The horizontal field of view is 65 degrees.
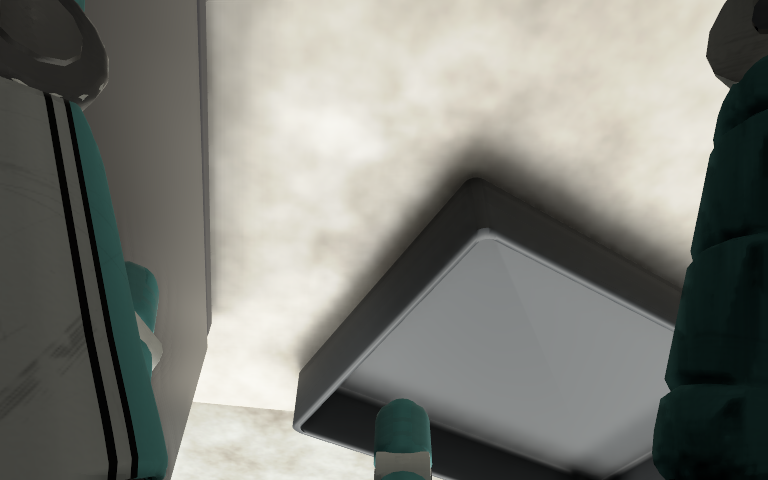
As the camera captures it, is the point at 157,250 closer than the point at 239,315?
Yes

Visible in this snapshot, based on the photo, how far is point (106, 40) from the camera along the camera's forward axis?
15.0cm

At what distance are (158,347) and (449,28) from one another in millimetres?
204

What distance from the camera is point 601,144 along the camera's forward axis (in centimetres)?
32.6

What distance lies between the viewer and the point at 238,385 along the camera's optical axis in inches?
18.42

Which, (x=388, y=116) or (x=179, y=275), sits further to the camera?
(x=388, y=116)

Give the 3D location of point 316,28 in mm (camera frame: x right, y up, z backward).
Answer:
(-32, 100, -284)

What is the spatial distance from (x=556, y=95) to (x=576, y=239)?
0.090 metres

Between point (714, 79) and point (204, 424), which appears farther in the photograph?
point (204, 424)

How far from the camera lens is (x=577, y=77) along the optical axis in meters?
0.300

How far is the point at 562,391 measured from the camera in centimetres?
46.4

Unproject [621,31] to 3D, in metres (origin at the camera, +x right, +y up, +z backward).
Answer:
(0.113, 0.100, -0.285)

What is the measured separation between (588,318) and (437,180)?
0.156 meters

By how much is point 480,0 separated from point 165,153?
158mm

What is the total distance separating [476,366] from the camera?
0.444 meters

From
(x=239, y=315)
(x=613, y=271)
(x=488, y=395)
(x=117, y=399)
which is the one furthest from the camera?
(x=488, y=395)

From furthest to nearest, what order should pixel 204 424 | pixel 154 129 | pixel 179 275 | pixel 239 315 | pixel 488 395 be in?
1. pixel 204 424
2. pixel 488 395
3. pixel 239 315
4. pixel 179 275
5. pixel 154 129

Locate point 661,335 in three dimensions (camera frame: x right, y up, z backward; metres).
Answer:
(0.196, -0.067, -0.421)

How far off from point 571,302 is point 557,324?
2.3 centimetres

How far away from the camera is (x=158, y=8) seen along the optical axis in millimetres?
189

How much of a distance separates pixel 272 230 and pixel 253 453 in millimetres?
2008

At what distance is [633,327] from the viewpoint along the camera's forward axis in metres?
0.416

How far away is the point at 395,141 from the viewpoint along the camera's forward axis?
32.4 centimetres
